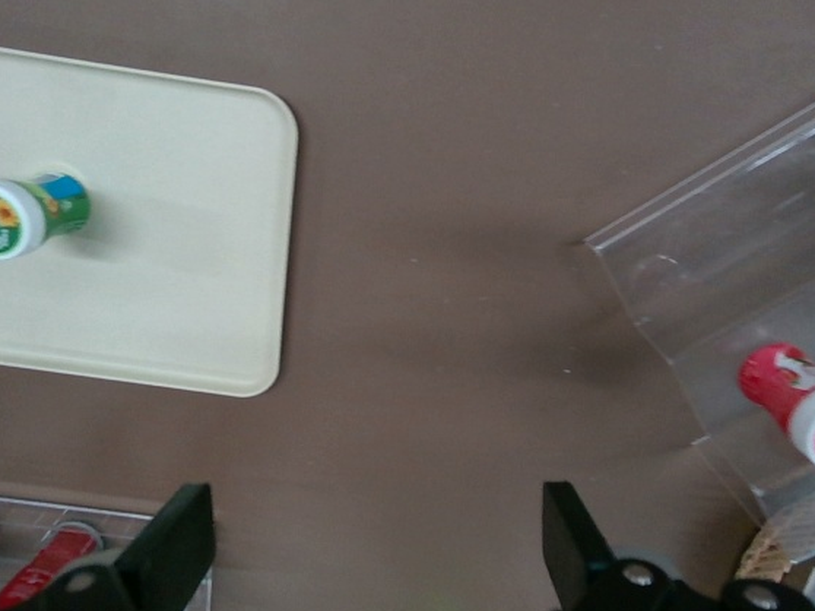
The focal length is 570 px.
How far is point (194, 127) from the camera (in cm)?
44.3
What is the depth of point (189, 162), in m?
0.451
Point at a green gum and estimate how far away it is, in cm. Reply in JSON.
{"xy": [18, 214], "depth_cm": 38.1}
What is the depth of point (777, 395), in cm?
37.1
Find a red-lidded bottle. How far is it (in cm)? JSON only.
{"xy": [812, 407], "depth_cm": 34.1}
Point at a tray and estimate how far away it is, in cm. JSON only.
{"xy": [189, 293], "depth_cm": 48.7}
